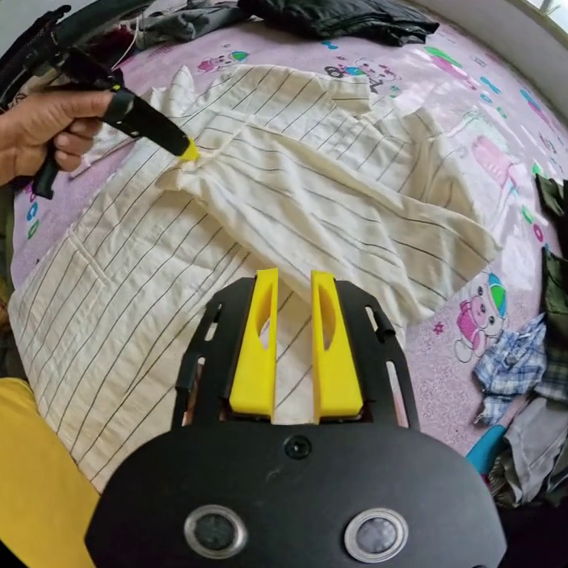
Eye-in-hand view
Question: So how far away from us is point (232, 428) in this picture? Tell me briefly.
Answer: 50 mm.

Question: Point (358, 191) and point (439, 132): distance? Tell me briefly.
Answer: About 133 mm.

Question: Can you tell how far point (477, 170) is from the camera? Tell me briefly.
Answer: 238 mm from the camera.

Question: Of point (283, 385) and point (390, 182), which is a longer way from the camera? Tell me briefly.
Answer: Farther: point (390, 182)

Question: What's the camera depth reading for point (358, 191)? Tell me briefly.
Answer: Its depth is about 215 mm.

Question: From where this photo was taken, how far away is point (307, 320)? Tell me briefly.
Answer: It's roughly 197 mm from the lens.

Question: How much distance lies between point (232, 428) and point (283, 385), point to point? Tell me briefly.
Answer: Best guess: 149 mm.

